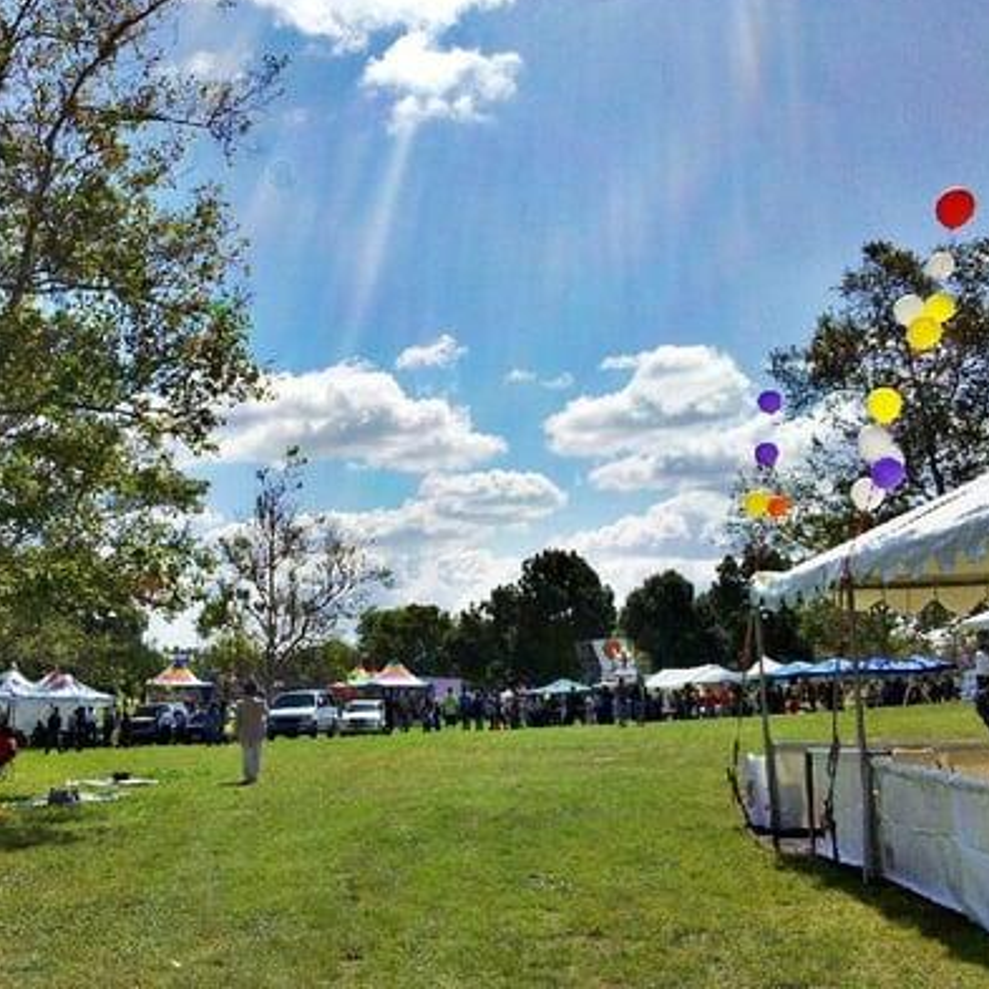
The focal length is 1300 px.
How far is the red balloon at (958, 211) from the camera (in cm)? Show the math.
Opposite edges: (955, 186), (955, 232)
Physical size ≈ 30.0 cm
Size in the image = 232 - 186 = 46 px
Depth = focal length · physical size / size in the image = 1300 · 30.0 / 46 = 847.8 cm
